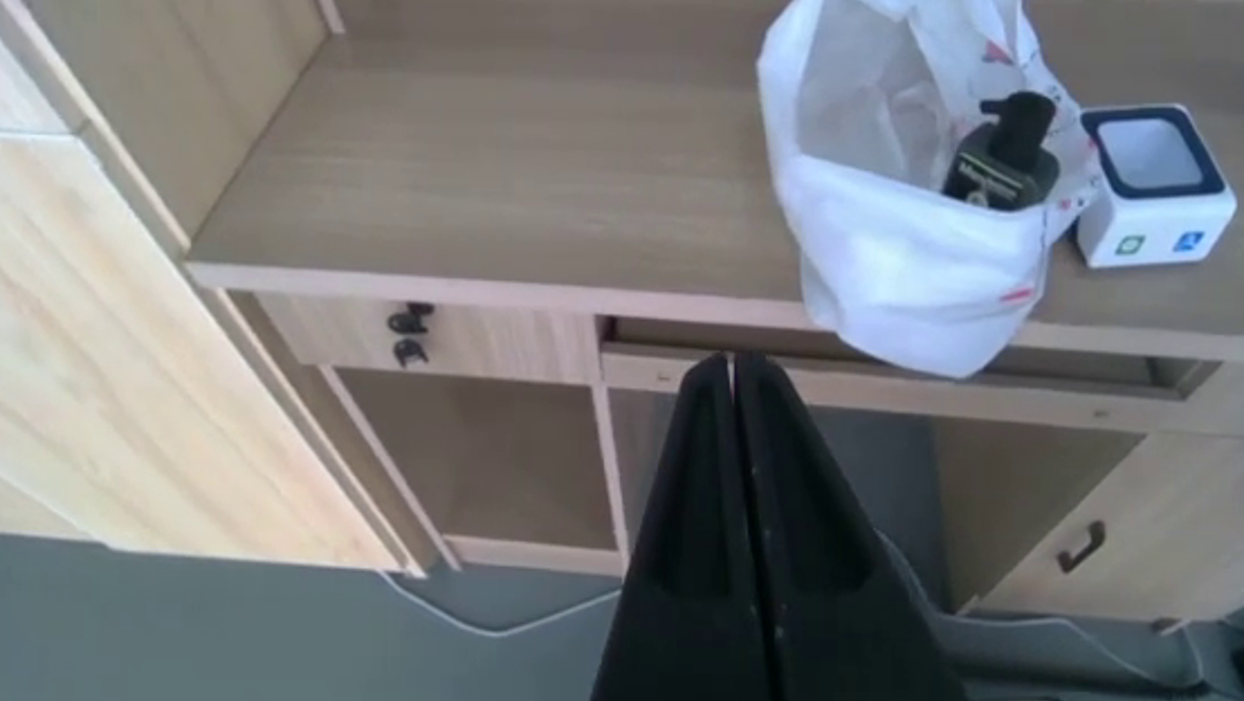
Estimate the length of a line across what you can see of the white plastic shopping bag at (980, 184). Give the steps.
Real span ≈ 20.8 cm
Endpoints: (775, 184), (1094, 184)
Apparent span = 1094 - 775 = 319 px
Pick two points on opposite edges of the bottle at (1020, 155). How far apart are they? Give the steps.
Real span ≈ 6.1 cm
Endpoints: (969, 136), (1058, 169)
Apparent span = sqrt((1058 - 969)^2 + (169 - 136)^2) = 95 px
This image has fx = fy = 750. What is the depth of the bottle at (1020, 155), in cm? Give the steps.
Depth = focal length * real span / apparent span = 750 * 6.1 / 95 = 48.2 cm
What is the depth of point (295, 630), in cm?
113.8
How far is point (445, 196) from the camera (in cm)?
60.9
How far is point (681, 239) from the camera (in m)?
0.582
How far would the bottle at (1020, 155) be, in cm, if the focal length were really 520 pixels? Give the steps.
Depth = focal length * real span / apparent span = 520 * 6.1 / 95 = 33.4 cm
